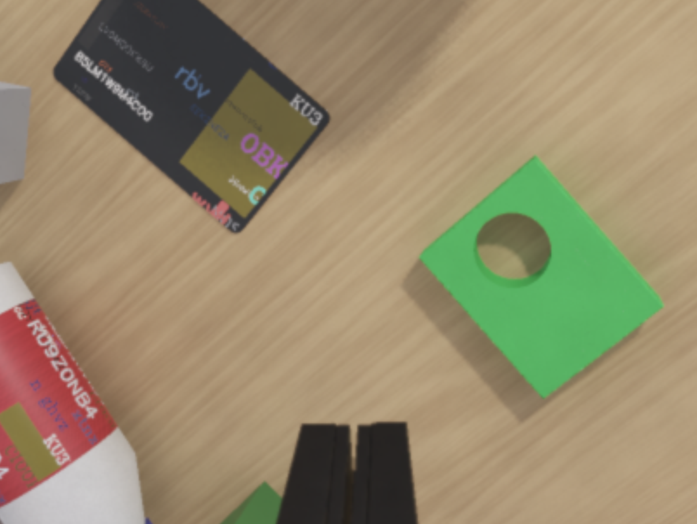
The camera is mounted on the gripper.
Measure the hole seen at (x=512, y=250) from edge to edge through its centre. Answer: approx. 0.024 meters
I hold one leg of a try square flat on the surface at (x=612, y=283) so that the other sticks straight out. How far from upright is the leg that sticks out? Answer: approx. 0°
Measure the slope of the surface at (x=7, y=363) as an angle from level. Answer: approx. 51°
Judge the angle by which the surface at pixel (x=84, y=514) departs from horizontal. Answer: approx. 42°
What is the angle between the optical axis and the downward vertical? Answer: approx. 19°
